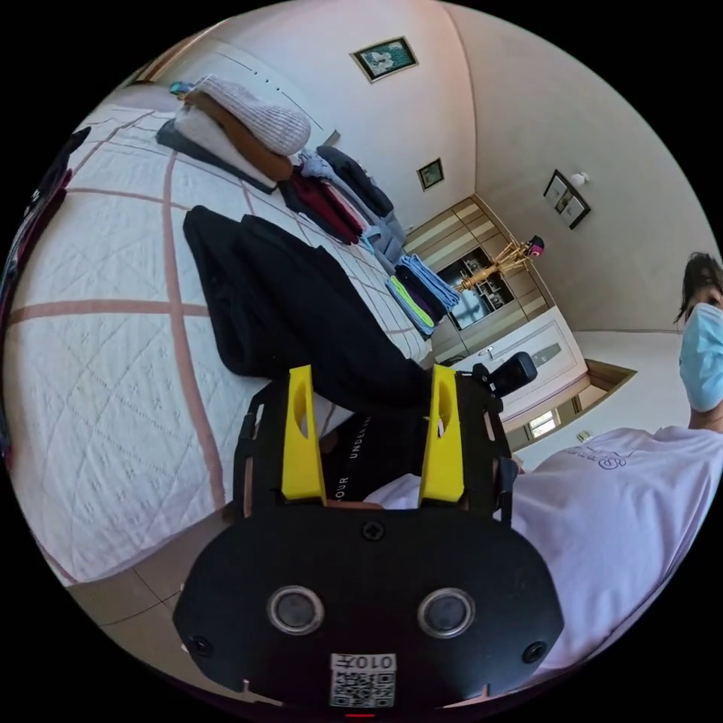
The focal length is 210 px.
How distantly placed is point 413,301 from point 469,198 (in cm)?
511.8

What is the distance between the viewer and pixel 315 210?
65.1cm

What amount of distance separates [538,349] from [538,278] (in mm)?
2293

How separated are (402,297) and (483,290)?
13.921 feet

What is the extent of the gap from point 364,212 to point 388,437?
2.752 ft

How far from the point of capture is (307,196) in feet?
1.933

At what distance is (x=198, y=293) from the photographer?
182 mm

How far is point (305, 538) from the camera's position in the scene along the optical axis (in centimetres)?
4.4

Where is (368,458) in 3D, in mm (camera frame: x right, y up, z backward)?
(11, -190, -430)

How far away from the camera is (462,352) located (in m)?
4.568

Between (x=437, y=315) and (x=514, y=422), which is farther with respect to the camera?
(x=514, y=422)

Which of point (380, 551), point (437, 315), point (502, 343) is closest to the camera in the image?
point (380, 551)

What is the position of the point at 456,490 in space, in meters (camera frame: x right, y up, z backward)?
(0.031, -0.041, -0.060)

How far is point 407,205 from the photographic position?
3.536 metres

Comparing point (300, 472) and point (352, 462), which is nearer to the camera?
point (300, 472)

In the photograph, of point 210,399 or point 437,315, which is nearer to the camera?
point 210,399

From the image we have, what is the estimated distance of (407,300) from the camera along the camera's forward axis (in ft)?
4.164

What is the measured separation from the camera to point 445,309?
4.039 ft

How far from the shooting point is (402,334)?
943 millimetres

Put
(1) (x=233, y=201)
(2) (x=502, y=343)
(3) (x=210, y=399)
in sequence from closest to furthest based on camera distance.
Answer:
1. (3) (x=210, y=399)
2. (1) (x=233, y=201)
3. (2) (x=502, y=343)

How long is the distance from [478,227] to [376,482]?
223.64 inches

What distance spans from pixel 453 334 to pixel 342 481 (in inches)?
192.91

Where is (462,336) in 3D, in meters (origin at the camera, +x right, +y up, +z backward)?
(2.317, 0.773, -4.595)
